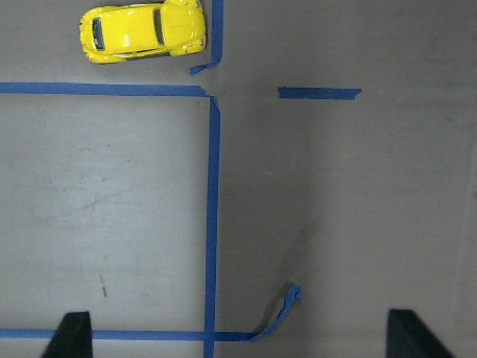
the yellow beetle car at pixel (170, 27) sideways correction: 4 centimetres to the left
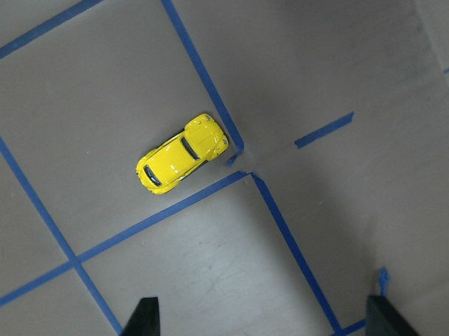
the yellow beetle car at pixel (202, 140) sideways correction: 5 centimetres to the left
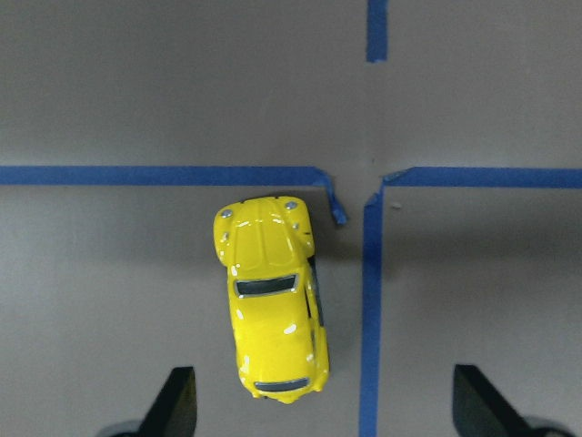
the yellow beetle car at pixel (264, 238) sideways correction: 3 centimetres to the left
